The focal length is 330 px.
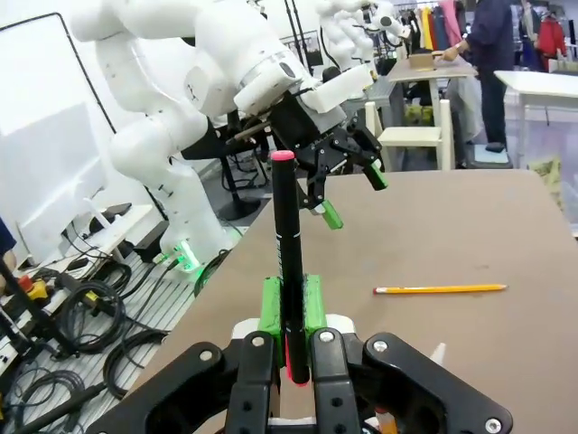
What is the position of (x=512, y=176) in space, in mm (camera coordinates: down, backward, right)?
(-99, -557, 453)

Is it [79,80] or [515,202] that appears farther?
[79,80]

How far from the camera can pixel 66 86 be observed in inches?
76.28

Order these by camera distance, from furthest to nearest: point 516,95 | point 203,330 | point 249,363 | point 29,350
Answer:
point 516,95, point 29,350, point 203,330, point 249,363

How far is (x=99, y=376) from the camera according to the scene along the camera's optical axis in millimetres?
546

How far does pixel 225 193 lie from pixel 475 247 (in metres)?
2.660

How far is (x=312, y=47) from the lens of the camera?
8.494 ft

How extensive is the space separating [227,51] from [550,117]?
4.248 m

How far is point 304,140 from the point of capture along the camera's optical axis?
375mm

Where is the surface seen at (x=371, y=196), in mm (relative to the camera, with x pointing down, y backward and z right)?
(-56, -624, 158)

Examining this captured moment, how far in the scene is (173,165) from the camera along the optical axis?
0.707 m

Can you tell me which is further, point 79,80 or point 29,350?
point 79,80

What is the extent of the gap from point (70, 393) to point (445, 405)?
0.732 meters

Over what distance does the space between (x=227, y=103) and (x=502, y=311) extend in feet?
1.465

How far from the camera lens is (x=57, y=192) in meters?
0.845

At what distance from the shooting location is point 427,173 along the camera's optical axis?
0.654 meters

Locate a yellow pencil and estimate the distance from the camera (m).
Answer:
[440, 289], 0.379 m

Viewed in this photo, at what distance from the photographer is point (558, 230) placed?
1.305 feet
